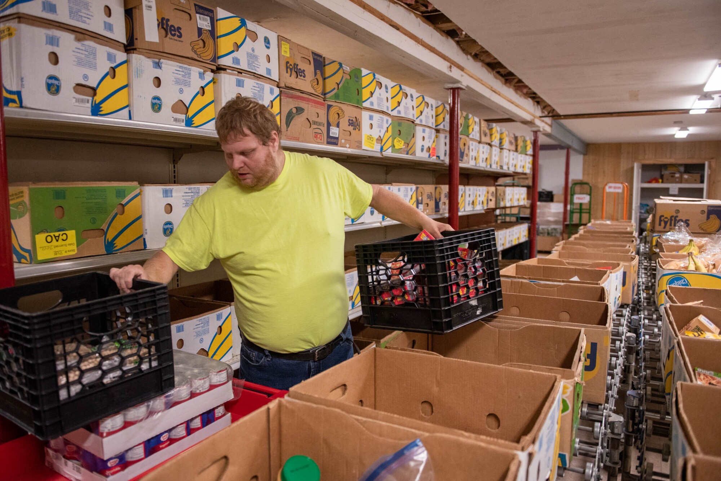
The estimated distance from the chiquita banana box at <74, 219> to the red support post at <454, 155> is 9.7 ft.
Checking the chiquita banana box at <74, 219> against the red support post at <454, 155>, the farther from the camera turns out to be the red support post.
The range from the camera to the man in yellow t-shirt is 7.0 ft.
